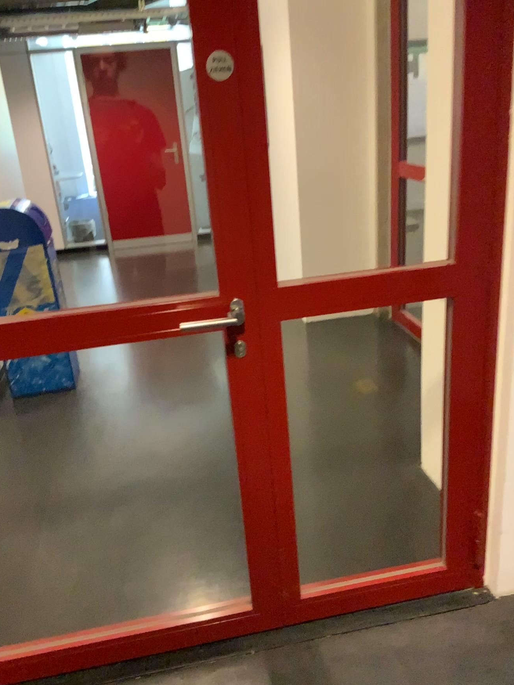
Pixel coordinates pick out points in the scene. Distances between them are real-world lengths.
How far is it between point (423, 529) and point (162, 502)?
106 centimetres

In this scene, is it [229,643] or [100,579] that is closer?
[229,643]

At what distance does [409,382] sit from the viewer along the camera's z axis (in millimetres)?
3519

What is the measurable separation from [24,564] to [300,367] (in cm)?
195

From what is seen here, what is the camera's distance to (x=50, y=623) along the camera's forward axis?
2.06 metres

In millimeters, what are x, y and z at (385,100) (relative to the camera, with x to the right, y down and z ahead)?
(823, -1551, 3989)

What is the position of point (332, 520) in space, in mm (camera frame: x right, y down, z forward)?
(289, 680, 2413)

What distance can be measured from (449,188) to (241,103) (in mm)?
600

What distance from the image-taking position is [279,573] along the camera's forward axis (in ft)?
6.24

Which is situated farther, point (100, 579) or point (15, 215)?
point (15, 215)

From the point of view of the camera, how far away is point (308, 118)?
4.07 meters

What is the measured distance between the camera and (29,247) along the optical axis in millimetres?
3578

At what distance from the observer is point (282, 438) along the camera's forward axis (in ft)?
5.80

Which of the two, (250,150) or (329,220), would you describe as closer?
(250,150)

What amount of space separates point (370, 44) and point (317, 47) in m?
0.33

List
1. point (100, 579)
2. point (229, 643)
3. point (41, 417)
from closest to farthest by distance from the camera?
point (229, 643) → point (100, 579) → point (41, 417)

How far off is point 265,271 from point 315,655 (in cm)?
114

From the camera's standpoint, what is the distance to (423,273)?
166cm

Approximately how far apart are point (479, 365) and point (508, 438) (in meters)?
0.25

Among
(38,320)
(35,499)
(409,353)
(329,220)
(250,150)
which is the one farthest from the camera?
(329,220)

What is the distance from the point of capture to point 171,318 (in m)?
1.53

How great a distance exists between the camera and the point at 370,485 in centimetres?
263

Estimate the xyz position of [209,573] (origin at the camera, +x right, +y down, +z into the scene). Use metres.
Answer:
(-0.17, 0.81, 2.22)
